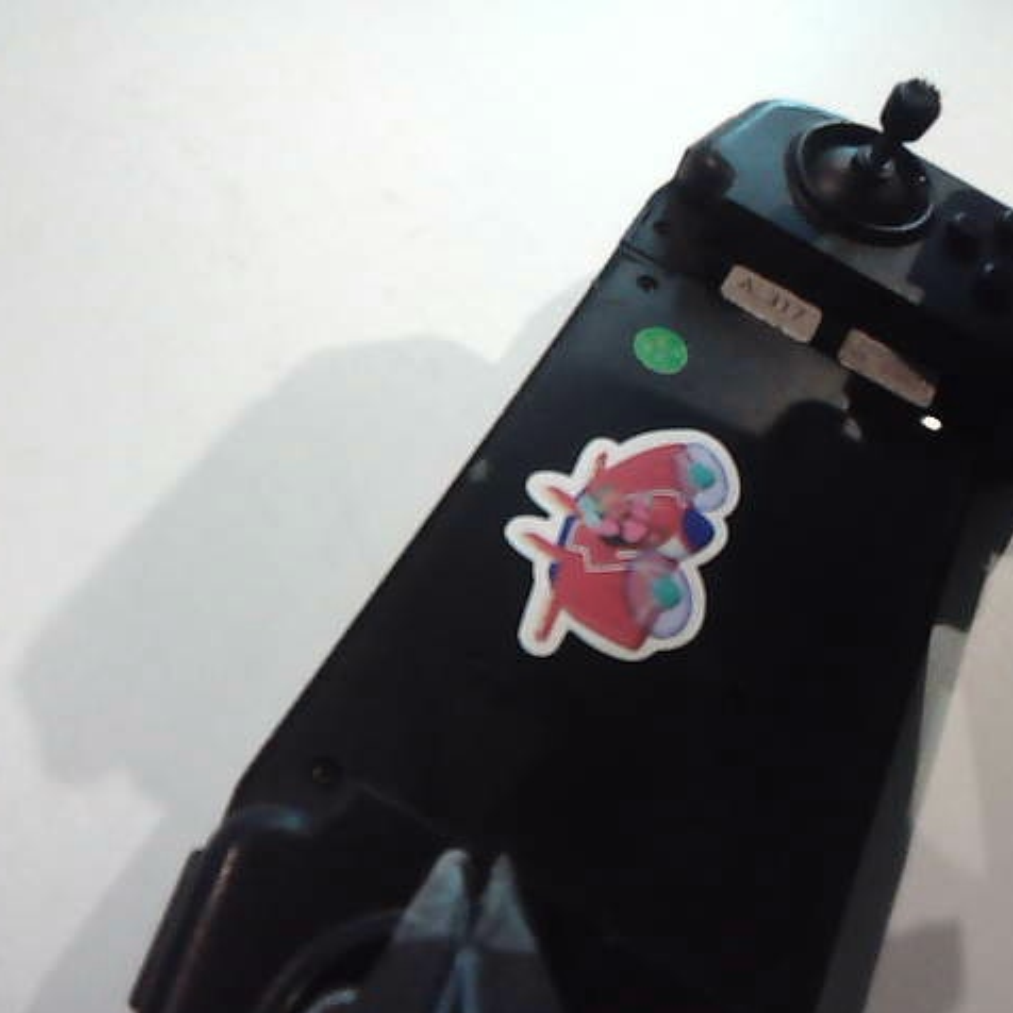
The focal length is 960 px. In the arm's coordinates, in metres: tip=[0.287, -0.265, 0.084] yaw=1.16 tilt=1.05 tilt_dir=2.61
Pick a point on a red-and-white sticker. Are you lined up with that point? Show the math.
Red-and-white sticker: pixel (624, 537)
Where the gripper would land if it went straight down: (423, 962)
Offset right in the image ≈ 0.023 m
Offset up in the image ≈ 0.058 m
Image right, in the arm's axes = (cos(yaw), sin(yaw)) = (cos(1.16), sin(1.16)) = (0.399, 0.917)
Image up, in the arm's axes = (-sin(yaw), cos(yaw)) = (-0.917, 0.399)
Move = offset right × image right + offset up × image up = 0.023 × (0.399, 0.917) + 0.058 × (-0.917, 0.399) = (-0.044, 0.044) m
Target = tip + move = (0.287, -0.265) + (-0.044, 0.044) = (0.243, -0.221) m
Length of the move = √((-0.044)² + 0.044²) = 0.062 m
Lined up (within 0.02 m)? 0.062 ≥ 0.02, so no
